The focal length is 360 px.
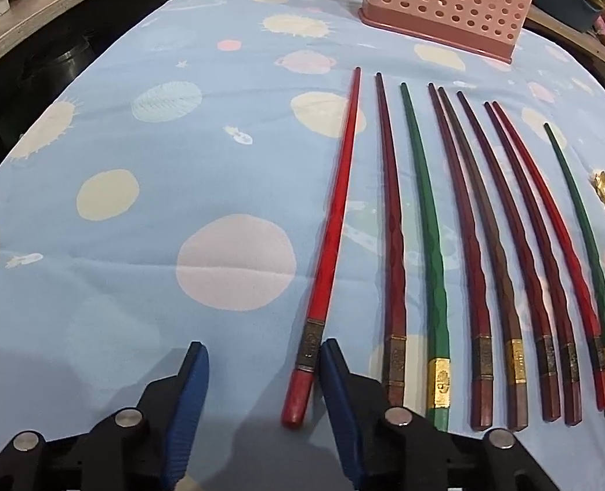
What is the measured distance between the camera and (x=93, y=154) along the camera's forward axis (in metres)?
0.173

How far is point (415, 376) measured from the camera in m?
0.126

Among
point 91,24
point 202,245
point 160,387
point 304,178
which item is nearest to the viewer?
point 160,387

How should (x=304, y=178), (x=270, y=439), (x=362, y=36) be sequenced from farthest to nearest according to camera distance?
(x=362, y=36)
(x=304, y=178)
(x=270, y=439)

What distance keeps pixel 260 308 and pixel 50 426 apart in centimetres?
9.6

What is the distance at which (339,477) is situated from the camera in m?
0.102

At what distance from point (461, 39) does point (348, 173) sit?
0.901 feet

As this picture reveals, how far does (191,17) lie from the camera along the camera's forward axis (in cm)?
28.8

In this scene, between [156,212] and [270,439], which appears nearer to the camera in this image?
[270,439]

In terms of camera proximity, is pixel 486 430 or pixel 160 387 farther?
pixel 486 430

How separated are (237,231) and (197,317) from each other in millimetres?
42

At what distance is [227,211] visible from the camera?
15.9 centimetres

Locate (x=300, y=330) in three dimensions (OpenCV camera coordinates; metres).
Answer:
(0.000, 0.032, 0.131)

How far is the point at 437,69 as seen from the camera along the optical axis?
0.269m

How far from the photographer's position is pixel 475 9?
28.0 cm

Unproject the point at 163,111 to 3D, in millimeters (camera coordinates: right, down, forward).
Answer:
(-83, -84, 197)

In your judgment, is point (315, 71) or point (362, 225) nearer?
point (362, 225)

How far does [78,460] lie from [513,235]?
0.686 ft

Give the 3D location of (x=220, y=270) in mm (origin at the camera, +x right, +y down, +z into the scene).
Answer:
(-33, 10, 141)

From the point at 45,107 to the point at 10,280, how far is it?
1.519 ft

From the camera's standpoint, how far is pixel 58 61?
1.308 feet

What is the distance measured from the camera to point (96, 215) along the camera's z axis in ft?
0.495

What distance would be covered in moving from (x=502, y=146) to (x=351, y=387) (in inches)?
8.31
